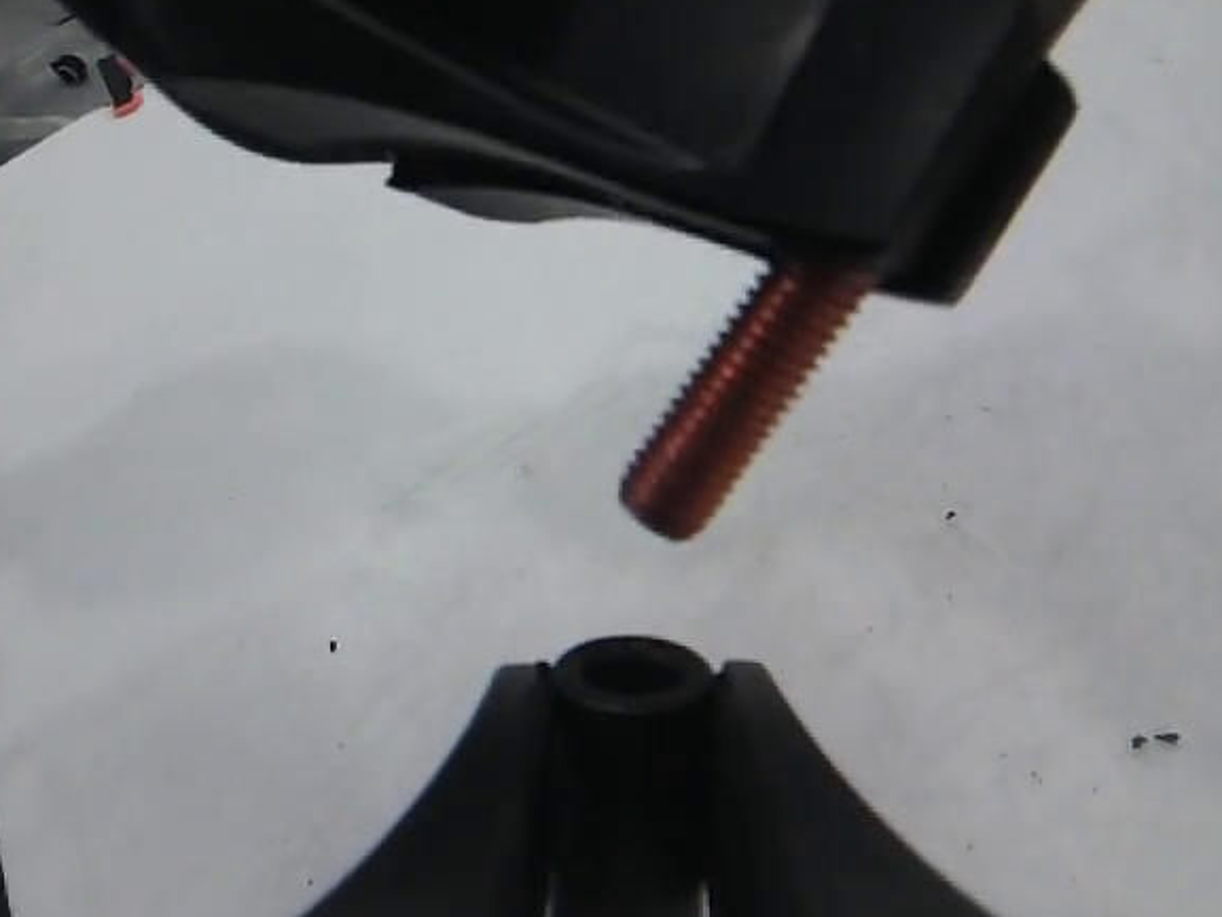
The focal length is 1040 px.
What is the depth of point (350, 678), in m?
0.335
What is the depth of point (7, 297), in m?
0.514
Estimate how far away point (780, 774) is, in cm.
9.3
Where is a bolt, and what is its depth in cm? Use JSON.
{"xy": [771, 346], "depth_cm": 7.9}
